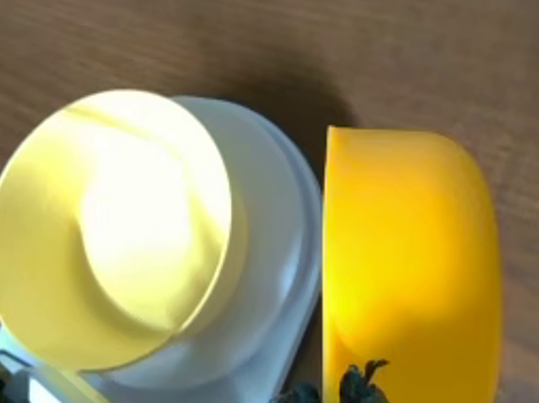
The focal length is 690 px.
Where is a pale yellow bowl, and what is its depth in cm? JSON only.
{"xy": [113, 228], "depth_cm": 33.2}
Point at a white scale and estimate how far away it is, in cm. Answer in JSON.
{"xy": [206, 382], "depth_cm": 31.9}
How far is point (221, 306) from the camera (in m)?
0.277
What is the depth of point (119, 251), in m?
0.329
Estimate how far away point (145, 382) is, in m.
0.323
